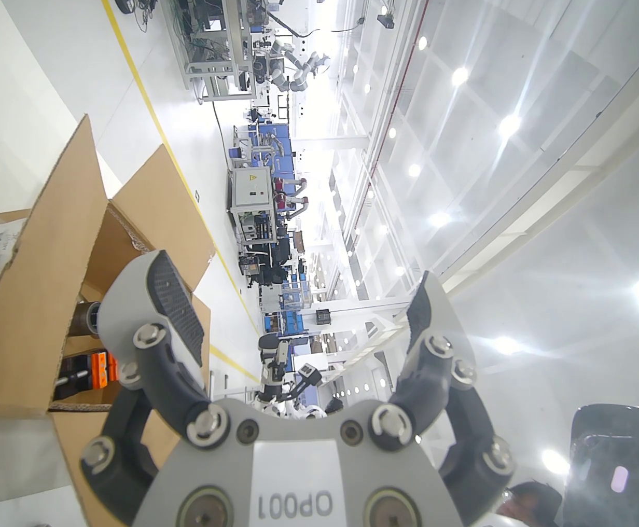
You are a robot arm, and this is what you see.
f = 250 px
- depth reading for pixel (256, 237): 5.17 m
- the box at (52, 280) depth value: 0.18 m
- depth of pixel (511, 52): 2.88 m
- pixel (193, 246) depth value: 0.49 m
- pixel (496, 374) distance to camera: 3.65 m
- pixel (506, 26) range from camera: 2.84 m
- pixel (176, 73) depth from viewpoint: 2.42 m
- lens-to-pixel (216, 20) distance: 2.91 m
